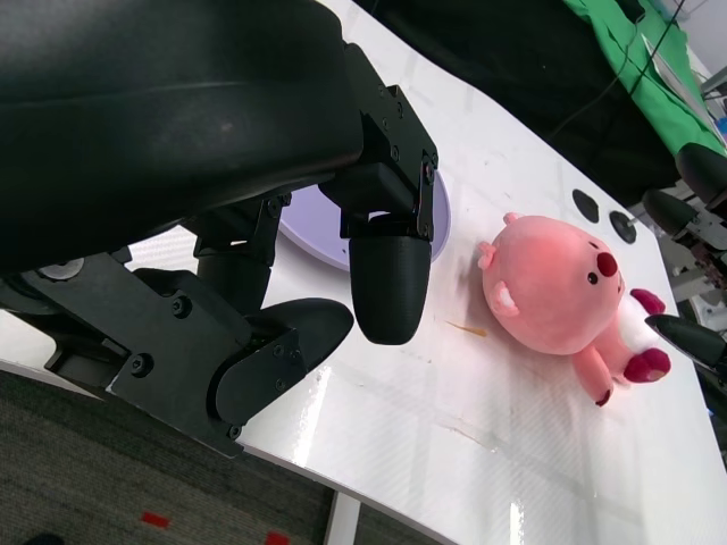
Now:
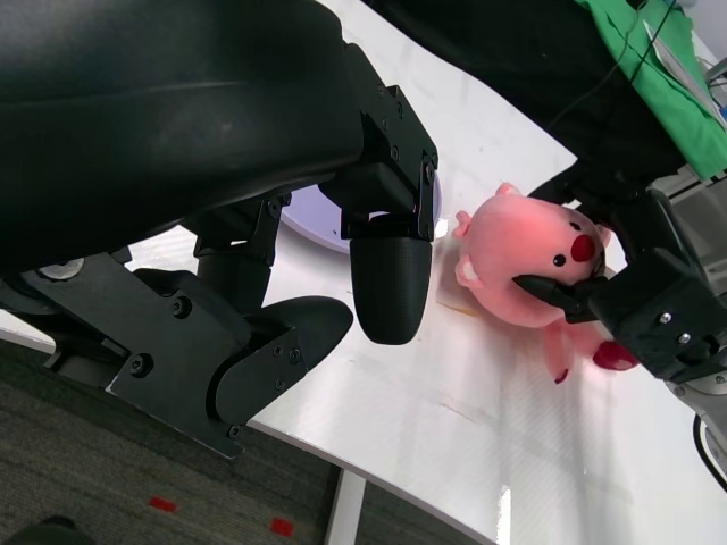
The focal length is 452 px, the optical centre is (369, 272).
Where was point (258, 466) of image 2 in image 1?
[253, 479]
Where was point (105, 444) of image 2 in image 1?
[96, 458]
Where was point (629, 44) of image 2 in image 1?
[629, 58]
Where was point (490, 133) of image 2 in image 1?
[494, 146]
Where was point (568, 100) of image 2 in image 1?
[568, 112]
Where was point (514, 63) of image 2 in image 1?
[514, 74]
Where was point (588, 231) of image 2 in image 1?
moved
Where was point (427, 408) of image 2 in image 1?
[438, 433]
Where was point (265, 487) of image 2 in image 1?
[260, 501]
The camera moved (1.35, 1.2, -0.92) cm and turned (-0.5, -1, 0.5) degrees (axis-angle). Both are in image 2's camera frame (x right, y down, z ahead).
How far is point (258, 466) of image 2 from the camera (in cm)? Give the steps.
Match in image 1: (253, 479)
Lens distortion: small
With the camera's turn undone = (253, 479) rotated by (0.5, 1, -0.5) degrees = (264, 474)
Parallax in y = 474 − 466 = 8 px, too small to triangulate
Depth by eye ≈ 84.7 cm
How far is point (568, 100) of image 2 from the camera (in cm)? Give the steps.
Match in image 1: (568, 112)
Lens distortion: small
With the camera's turn undone = (568, 112) rotated by (0.5, 1, -0.5) degrees = (577, 104)
Parallax in x = 577 − 568 = 9 px, too small to triangulate
Depth by eye ≈ 91.5 cm
